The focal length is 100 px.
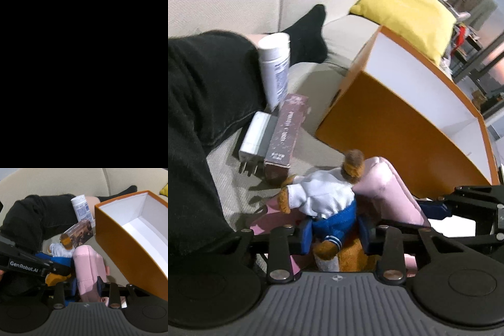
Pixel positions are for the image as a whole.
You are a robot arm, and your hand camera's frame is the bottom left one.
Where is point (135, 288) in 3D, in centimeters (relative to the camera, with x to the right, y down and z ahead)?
(4.6, 3.3, 7.4)

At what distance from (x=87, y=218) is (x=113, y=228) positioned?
5.21 inches

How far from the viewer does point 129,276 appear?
192 millimetres

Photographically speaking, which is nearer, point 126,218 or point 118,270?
point 118,270

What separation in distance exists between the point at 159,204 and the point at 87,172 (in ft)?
0.936

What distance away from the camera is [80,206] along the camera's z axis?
0.779 ft

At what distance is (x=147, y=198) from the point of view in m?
0.219

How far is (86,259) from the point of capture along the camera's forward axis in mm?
141

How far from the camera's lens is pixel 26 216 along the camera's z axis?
0.645ft

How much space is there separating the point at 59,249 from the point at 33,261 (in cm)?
9.2

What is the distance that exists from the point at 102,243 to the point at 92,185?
0.260 metres

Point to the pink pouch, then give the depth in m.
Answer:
(88, 266), 0.137 m

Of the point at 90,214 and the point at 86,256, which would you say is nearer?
the point at 86,256

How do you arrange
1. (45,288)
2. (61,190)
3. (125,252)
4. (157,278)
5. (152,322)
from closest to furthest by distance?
(152,322), (45,288), (157,278), (125,252), (61,190)

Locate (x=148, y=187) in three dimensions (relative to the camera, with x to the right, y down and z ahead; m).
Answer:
(0.386, -0.403, 0.391)

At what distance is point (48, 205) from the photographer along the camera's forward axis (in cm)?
23.2

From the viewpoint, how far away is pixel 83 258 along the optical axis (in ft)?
0.465

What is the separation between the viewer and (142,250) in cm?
12.0
